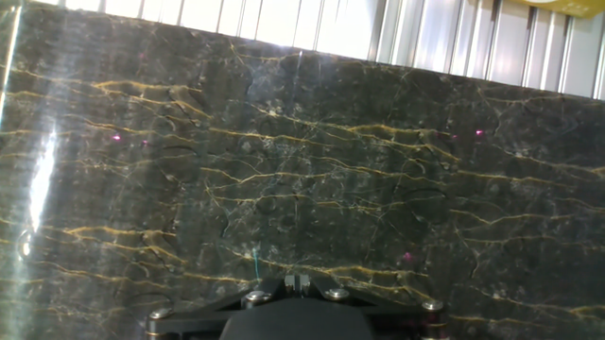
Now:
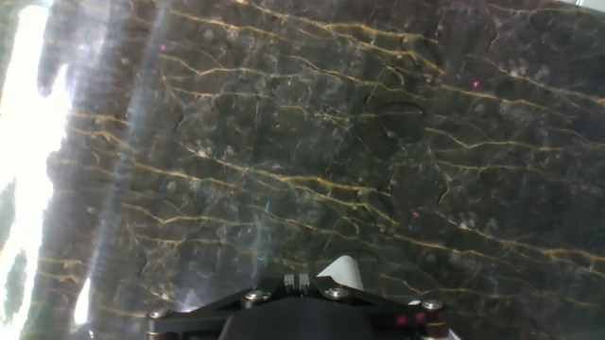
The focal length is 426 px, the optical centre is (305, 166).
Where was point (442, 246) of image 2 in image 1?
[480, 318]
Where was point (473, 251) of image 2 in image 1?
[508, 319]
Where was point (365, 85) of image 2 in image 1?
[391, 176]
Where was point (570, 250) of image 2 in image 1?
[593, 306]
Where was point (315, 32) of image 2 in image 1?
[341, 135]
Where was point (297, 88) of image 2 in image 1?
[330, 185]
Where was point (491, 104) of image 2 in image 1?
[503, 183]
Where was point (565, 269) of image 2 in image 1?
[592, 325]
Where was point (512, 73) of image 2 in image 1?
[517, 154]
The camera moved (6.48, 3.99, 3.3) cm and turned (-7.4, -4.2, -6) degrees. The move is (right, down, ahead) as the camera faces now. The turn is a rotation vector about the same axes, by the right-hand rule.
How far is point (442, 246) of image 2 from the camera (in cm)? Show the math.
Same point in image 1: (480, 318)
Lens distortion: small
With the camera's turn undone = (480, 318) rotated by (7.4, 4.2, 6) degrees = (496, 281)
Shift in x = 496 - 442 = 54 px
Pixels from centre = 496 - 305 = 191 px
Depth = (focal length * move right - pixels from centre * move ahead) / shift = (426 * 6.48 - 191 * 3.3) / 54 = (2760.48 - 630.3) / 54 = 2130.18 / 54 = 39.4 cm
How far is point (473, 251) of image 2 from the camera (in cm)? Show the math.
Same point in image 1: (508, 319)
Lens distortion: small
With the camera's turn undone = (508, 319) rotated by (7.4, 4.2, 6) degrees = (524, 285)
Shift in x = 524 - 473 = 51 px
Pixels from centre = 524 - 305 = 219 px
Depth = (focal length * move right - pixels from centre * move ahead) / shift = (426 * 6.48 - 219 * 3.3) / 51 = (2760.48 - 722.7) / 51 = 2037.78 / 51 = 40.0 cm
